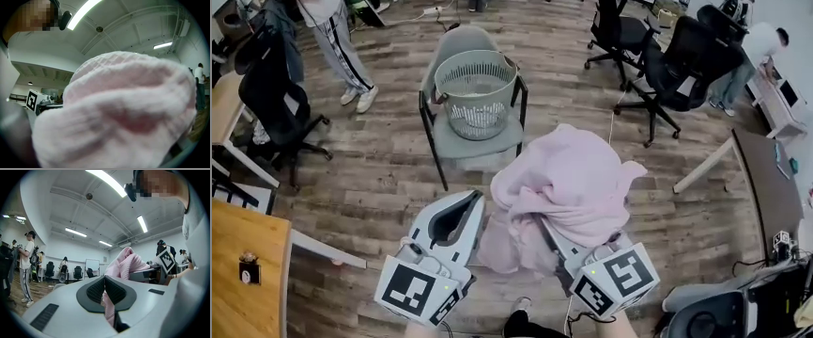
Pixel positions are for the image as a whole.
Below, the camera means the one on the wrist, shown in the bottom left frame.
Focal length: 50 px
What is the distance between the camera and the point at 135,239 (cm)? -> The point at 135,239 sits about 287.2cm away.
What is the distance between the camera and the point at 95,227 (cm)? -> 262.6cm from the camera.
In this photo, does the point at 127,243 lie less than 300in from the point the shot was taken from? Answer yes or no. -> Yes
